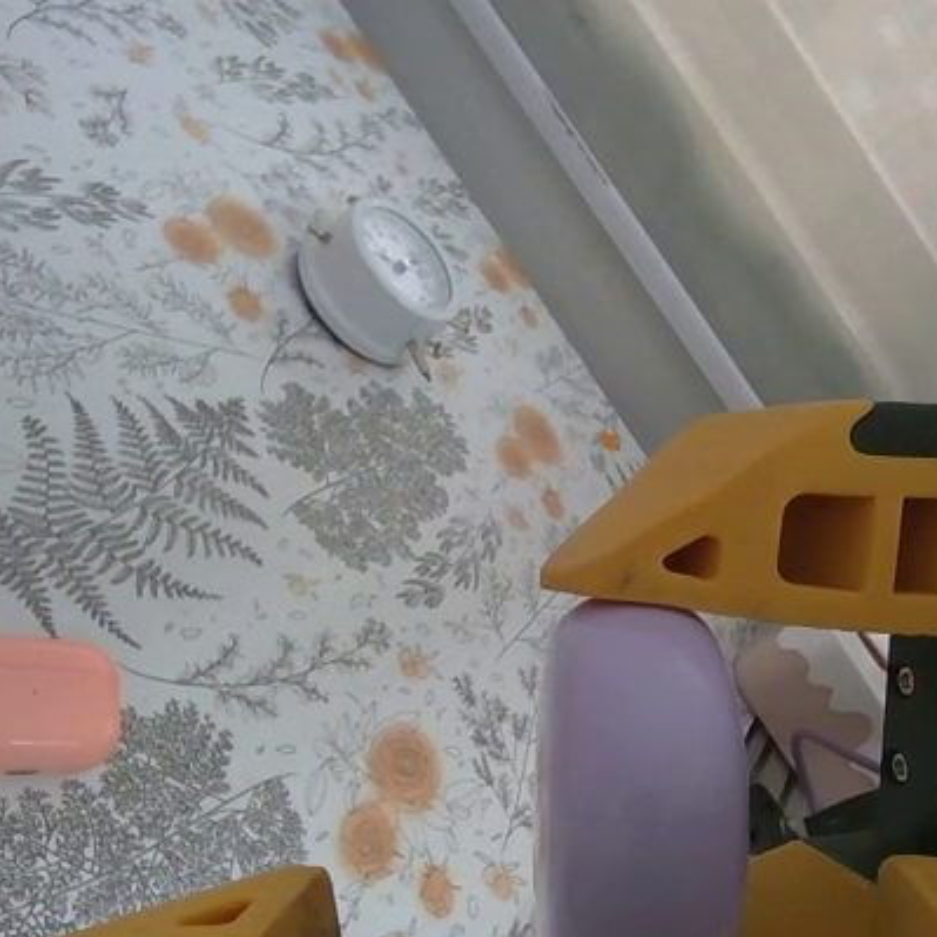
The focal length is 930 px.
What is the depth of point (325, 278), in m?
0.50
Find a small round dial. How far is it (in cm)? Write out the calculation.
Pixel: (379, 280)
Opposite edges: (299, 254), (451, 311)
Apparent size = √((451 − 299)² + (311 − 254)²) = 162 px
Actual size ≈ 8.7 cm
Distance = focal length × actual size ÷ apparent size = 930 × 8.7 ÷ 162 = 49.9 cm
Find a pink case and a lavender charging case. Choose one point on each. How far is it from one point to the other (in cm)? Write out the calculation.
Pink case: pixel (8, 705), depth ≈ 28.1 cm
Lavender charging case: pixel (644, 823), depth ≈ 8.5 cm
Gap across the image ≈ 18.4 cm
Depth gap = 28.1 − 8.5 = 19.6 cm
Straight-line distance = √(gap across the image² + depth gap²) = √(18.4² + 19.6²) = 26.9 cm
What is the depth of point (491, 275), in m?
0.68
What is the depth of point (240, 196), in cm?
51.0
